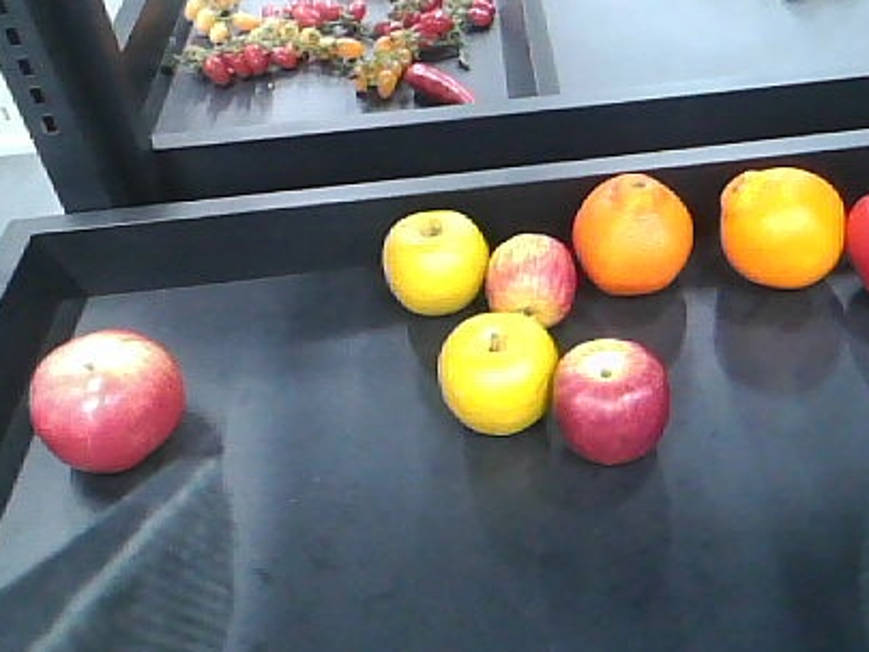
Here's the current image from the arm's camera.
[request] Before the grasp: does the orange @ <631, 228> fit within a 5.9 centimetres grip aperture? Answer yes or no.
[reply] no
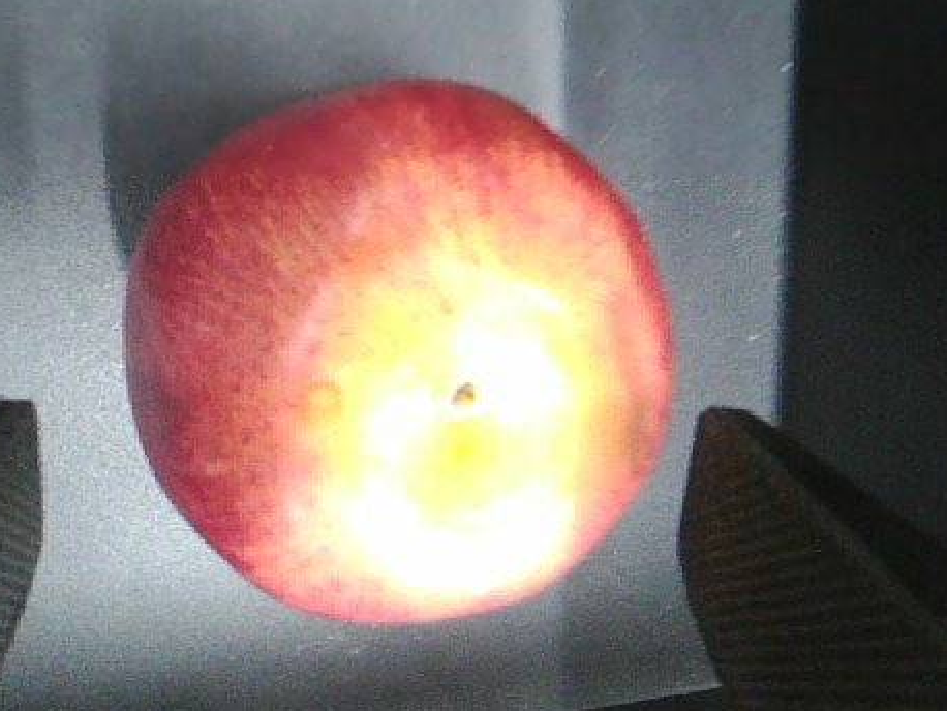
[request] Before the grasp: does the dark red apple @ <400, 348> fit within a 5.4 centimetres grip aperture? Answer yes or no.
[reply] no
